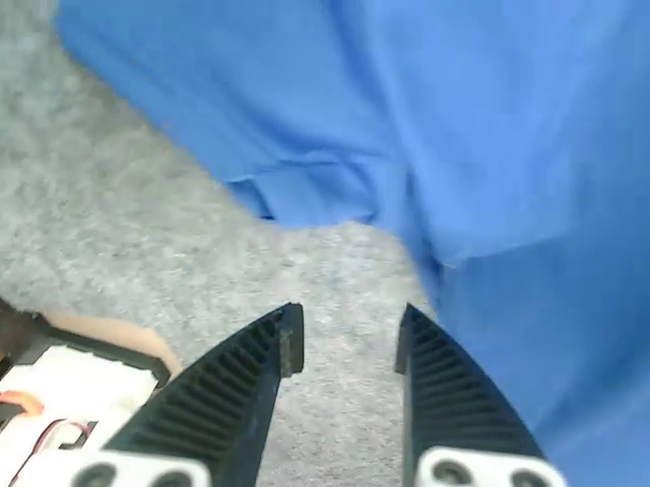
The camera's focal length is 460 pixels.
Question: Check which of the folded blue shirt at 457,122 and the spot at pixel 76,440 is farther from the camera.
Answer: The spot at pixel 76,440

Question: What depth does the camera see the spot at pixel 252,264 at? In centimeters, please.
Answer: 19.1 centimeters

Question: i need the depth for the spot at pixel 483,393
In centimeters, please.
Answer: 9.6 centimeters

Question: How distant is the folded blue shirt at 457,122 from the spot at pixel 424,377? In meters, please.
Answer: 0.084 meters

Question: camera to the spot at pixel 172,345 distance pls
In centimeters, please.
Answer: 22.7 centimeters

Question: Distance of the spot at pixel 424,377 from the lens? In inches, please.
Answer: 4.0 inches

